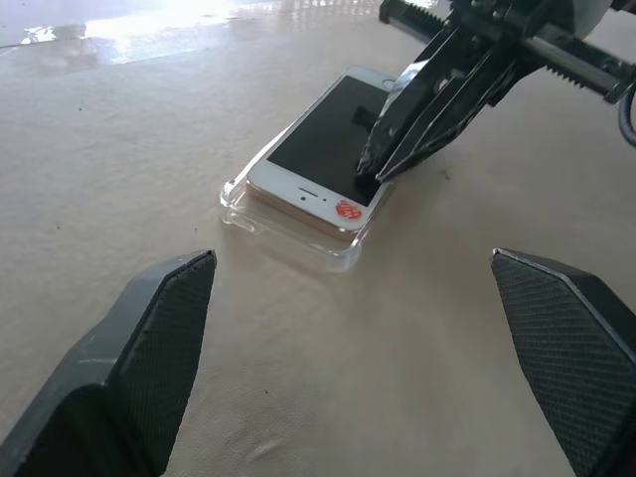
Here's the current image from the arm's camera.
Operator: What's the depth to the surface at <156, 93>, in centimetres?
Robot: 19.6 centimetres
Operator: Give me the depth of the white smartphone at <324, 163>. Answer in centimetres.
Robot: 16.9 centimetres
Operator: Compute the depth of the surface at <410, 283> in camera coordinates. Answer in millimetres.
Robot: 148 millimetres
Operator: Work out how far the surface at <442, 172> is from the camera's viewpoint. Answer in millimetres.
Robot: 197 millimetres
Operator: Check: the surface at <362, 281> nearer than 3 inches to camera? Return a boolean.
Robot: false
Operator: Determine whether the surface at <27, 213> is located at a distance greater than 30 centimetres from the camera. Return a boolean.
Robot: false
